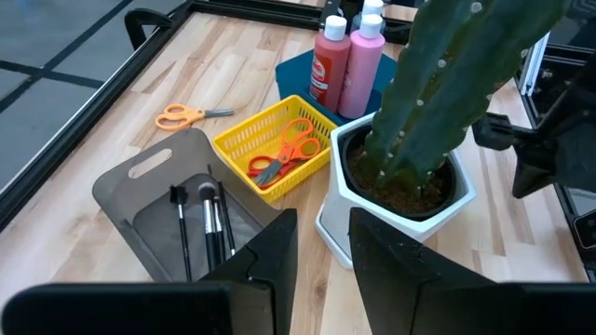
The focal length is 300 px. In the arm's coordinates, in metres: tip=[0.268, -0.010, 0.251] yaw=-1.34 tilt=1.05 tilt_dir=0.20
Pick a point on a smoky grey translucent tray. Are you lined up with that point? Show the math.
Smoky grey translucent tray: pixel (140, 190)
Where the gripper would land, going straight down: below the image
Gap right in the image ≈ -0.201 m
Gap up in the image ≈ 0.168 m
Image right, in the arm's axes = (cos(yaw), sin(yaw)) = (cos(-1.34), sin(-1.34)) = (0.229, -0.973)
Image up, in the arm's axes = (-sin(yaw), cos(yaw)) = (0.973, 0.229)
Move = gap right * image right + gap up * image up = -0.201 * (0.229, -0.973) + 0.168 * (0.973, 0.229) = (0.117, 0.234) m
Goal = tip + move = (0.268, -0.010) + (0.117, 0.234) = (0.385, 0.224) m
Distance to move = sqrt(0.117^2 + 0.234^2) = 0.262 m
Lined up (within 0.02 m)? 0.262 >= 0.02, so no
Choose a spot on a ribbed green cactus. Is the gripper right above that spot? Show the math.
Ribbed green cactus: pixel (447, 93)
Where the gripper would land, going straight down: below the image
Gap right in the image ≈ 0.082 m
Gap up in the image ≈ 0.101 m
Image right, in the arm's axes = (cos(yaw), sin(yaw)) = (cos(-1.34), sin(-1.34)) = (0.229, -0.973)
Image up, in the arm's axes = (-sin(yaw), cos(yaw)) = (0.973, 0.229)
Move = gap right * image right + gap up * image up = 0.082 * (0.229, -0.973) + 0.101 * (0.973, 0.229) = (0.117, -0.057) m
Goal = tip + move = (0.268, -0.010) + (0.117, -0.057) = (0.385, -0.067) m
Distance to move = sqrt(0.117^2 + (-0.057)^2) = 0.130 m
Lined up (within 0.02 m)? 0.130 >= 0.02, so no
